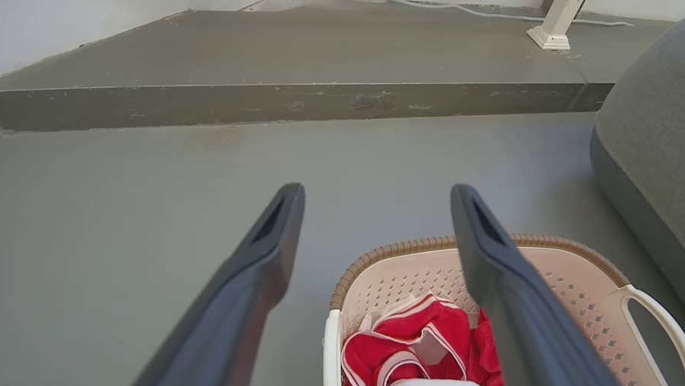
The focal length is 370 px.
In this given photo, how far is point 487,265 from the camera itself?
78 mm

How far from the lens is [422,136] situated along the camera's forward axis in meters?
0.628

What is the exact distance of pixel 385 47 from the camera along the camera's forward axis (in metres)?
0.674

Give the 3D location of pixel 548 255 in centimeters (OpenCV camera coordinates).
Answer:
(20.9, 6.4, 36.5)

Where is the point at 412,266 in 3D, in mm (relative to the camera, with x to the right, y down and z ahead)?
(68, 70, 357)

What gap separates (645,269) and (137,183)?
0.719 metres

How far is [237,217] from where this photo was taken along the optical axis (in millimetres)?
499

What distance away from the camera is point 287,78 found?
1.905ft

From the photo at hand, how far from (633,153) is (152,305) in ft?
2.025

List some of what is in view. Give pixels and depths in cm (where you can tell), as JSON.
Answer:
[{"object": "raised concrete step", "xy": [290, 97], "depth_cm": 58.6}, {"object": "thin cable", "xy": [413, 4]}]

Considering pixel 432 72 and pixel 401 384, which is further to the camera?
pixel 432 72

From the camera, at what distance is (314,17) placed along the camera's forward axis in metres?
0.722

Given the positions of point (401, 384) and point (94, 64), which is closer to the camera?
point (401, 384)

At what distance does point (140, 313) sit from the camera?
414mm

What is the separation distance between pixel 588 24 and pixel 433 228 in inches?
29.52

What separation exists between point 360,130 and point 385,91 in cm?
7.7

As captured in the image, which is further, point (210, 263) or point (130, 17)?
point (130, 17)

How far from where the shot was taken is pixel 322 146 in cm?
59.1
